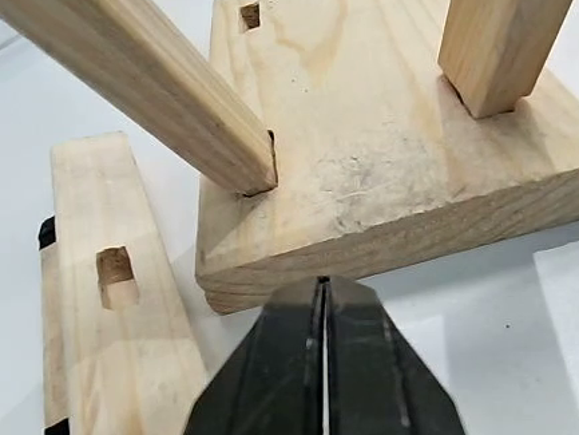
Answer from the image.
[request] Determine the distance from the spot at (371, 137) to the spot at (54, 391). [cm] Format: JSON
[reply] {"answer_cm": 13.9}
[request] Which is nearer to us in this shot, the spot at (54, 391) or the spot at (321, 30)? Format: JSON
[reply] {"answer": "spot at (54, 391)"}
[request] How far from the camera would you say the spot at (429, 412) is? [cm] Format: JSON
[reply] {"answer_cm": 5.5}
